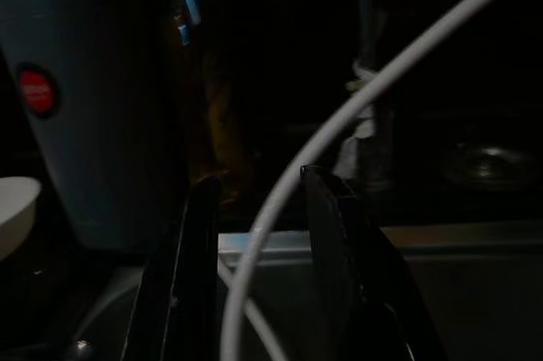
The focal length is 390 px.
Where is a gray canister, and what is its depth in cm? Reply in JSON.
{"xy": [82, 49], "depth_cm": 30.4}
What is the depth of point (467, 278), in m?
0.312
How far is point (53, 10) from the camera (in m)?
0.296
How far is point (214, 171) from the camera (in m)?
0.389
